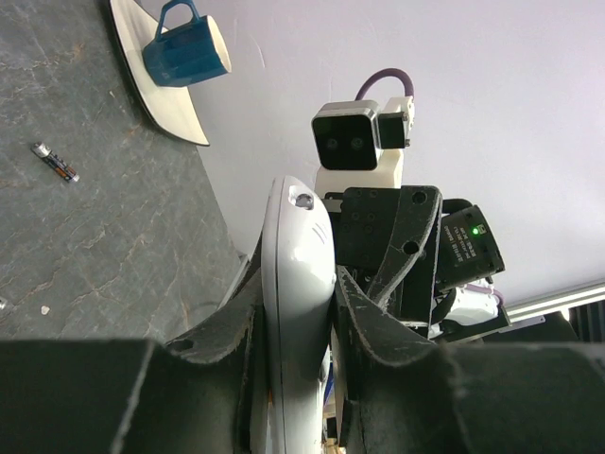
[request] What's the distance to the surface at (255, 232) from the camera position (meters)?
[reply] Approximately 0.777 m
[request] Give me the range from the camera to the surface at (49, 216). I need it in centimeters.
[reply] Approximately 29.6 cm
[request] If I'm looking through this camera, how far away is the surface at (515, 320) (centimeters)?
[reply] Approximately 81.5 cm
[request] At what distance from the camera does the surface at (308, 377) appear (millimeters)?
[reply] Approximately 107 mm
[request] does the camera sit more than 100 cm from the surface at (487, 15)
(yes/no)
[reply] No
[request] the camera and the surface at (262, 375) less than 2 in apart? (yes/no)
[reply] No
